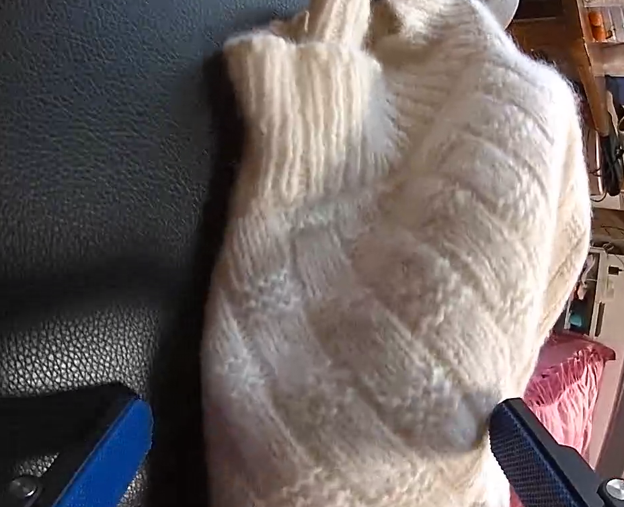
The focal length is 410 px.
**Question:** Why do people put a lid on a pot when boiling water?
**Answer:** A lid keeps the heat in, so the water boils faster.

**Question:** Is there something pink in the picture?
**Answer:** Yes, there is pink fabric in the background.

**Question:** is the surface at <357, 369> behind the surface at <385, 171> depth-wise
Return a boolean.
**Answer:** False

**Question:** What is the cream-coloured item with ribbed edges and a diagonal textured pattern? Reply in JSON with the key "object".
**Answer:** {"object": "knitted sweater"}

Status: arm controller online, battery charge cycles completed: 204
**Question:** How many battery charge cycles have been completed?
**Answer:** The battery has completed 204 charge cycles.

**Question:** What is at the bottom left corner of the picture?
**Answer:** a blue and black gripper finger

